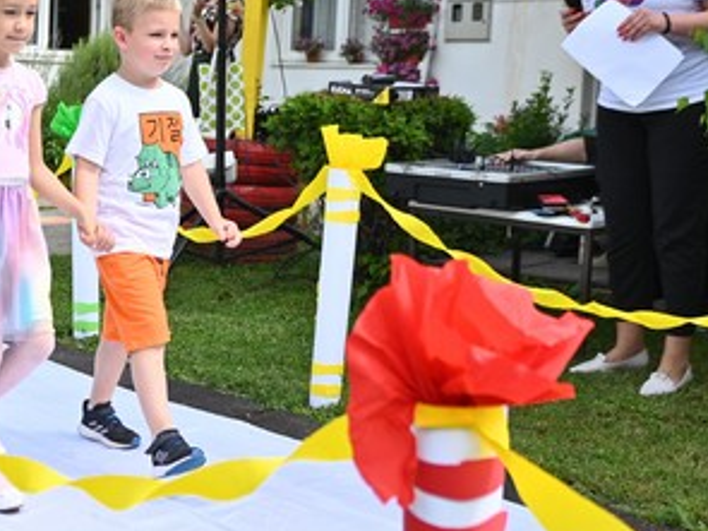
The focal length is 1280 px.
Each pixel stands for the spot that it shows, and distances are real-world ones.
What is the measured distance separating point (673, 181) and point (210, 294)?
279cm

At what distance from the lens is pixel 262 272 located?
777cm

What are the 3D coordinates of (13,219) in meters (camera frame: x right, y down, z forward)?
(-0.96, -0.13, 3.53)

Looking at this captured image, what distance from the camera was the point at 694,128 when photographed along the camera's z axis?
5155 mm

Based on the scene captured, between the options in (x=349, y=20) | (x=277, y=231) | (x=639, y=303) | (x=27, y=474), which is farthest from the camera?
(x=349, y=20)

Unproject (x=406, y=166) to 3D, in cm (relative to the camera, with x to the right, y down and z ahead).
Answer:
(27, -53, 703)

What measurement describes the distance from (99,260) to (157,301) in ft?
0.74

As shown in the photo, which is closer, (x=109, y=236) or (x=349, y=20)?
(x=109, y=236)

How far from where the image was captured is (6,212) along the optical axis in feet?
11.5

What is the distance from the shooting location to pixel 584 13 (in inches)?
214

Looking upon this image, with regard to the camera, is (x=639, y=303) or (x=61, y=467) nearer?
(x=61, y=467)

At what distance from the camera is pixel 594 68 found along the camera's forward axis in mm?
5165

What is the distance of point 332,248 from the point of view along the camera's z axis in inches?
190

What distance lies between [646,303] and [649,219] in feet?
1.12

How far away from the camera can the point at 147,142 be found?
12.9 ft

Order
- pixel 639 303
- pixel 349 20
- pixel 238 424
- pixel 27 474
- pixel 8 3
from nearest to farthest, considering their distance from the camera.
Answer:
pixel 27 474
pixel 8 3
pixel 238 424
pixel 639 303
pixel 349 20

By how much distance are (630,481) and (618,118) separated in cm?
171

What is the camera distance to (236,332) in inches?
237

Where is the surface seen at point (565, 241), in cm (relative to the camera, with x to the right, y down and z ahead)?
(139, -17, 900)

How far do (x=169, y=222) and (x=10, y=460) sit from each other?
1545 mm

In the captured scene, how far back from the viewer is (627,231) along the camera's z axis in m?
5.40

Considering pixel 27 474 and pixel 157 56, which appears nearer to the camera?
pixel 27 474

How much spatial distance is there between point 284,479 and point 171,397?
3.46 feet
